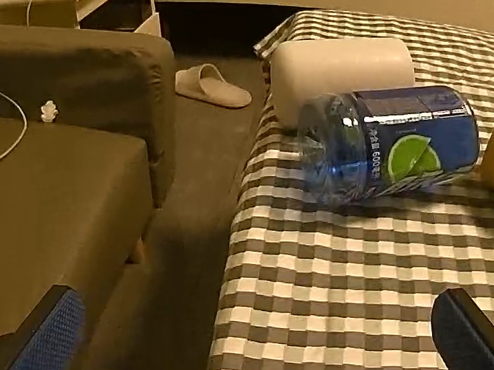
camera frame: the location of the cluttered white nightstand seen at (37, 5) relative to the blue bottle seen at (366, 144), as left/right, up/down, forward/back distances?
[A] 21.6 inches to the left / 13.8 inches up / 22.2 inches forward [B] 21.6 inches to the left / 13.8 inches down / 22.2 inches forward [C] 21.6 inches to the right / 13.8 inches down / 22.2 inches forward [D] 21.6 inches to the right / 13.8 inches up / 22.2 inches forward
[A]
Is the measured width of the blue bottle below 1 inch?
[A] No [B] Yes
[A]
